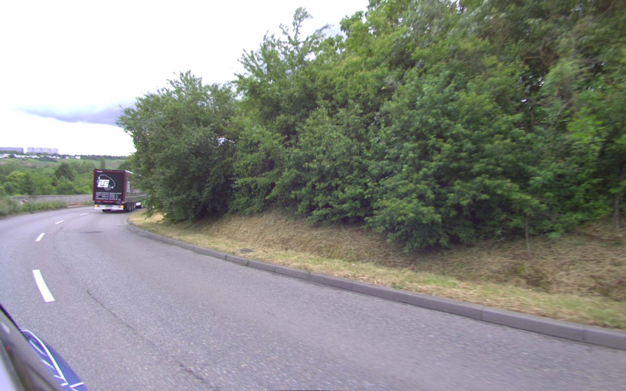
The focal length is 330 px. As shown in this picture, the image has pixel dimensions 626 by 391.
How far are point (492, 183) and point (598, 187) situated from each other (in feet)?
5.74

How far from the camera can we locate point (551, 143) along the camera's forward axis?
655 centimetres

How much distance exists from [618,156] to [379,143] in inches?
164

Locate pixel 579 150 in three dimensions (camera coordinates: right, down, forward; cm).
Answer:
(489, -77, 587)

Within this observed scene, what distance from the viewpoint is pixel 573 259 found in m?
4.99

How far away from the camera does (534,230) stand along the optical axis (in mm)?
5716

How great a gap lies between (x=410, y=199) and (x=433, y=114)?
1845mm

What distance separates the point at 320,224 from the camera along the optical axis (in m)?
9.13

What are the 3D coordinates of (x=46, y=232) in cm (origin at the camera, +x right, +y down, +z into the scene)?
(-1181, 169, 1466)

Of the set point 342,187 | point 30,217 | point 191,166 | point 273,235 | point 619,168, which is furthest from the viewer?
point 30,217

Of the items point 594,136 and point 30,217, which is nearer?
point 594,136

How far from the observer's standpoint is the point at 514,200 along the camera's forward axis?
5880 millimetres

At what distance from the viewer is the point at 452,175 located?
607cm

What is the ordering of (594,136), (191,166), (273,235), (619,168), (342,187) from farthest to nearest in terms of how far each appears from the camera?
(191,166) > (273,235) > (342,187) > (619,168) > (594,136)

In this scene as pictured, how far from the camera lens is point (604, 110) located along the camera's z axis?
547cm

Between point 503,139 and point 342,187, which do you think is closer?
point 503,139

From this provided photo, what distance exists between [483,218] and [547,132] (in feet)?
6.21

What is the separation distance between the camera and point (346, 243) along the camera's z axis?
7851mm

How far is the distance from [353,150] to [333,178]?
42.2 inches

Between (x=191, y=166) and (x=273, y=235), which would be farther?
(x=191, y=166)

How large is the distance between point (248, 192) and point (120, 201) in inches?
846

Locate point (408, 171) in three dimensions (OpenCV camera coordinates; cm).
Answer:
(201, -45, 653)

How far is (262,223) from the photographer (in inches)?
431
